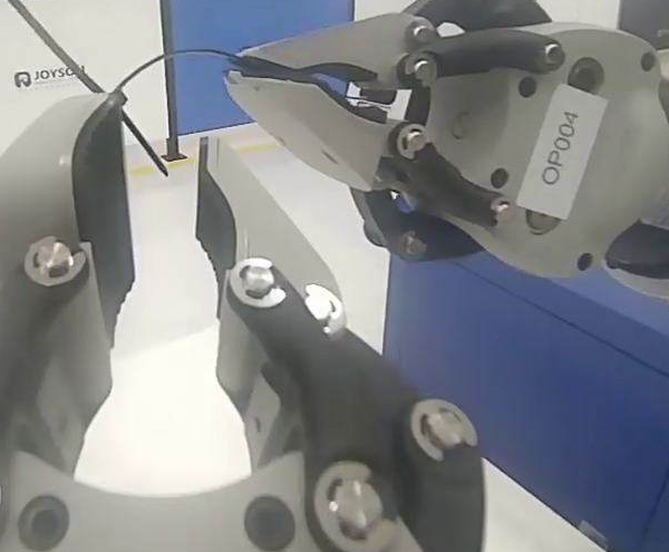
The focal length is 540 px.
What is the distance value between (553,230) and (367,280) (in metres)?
1.972

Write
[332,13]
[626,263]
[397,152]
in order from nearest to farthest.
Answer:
[397,152], [626,263], [332,13]

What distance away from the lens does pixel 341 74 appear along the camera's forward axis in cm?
14.6

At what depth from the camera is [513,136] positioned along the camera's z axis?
16.3 cm

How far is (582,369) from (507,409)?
0.093 meters

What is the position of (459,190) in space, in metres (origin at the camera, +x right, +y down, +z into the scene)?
(0.034, -0.024, 0.160)

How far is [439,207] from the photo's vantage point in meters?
0.163

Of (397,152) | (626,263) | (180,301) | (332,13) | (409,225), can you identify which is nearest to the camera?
(397,152)

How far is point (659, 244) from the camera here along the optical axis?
0.202m

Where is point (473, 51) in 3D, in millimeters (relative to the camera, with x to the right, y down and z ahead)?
(39, -61, 154)

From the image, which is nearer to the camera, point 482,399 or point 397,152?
point 397,152

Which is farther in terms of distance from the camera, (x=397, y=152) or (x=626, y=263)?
(x=626, y=263)

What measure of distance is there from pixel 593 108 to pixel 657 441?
1.361 feet

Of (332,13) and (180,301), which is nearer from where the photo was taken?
(180,301)

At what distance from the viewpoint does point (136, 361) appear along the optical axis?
0.596 meters

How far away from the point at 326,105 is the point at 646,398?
1.489 feet

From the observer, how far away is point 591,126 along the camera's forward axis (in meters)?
0.170

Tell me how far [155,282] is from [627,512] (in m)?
1.738

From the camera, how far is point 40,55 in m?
2.423

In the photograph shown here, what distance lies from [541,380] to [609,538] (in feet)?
0.433

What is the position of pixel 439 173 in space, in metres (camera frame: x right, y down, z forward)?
(0.029, -0.028, 0.158)

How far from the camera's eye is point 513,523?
49.9cm

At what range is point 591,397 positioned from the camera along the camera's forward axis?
0.544 meters
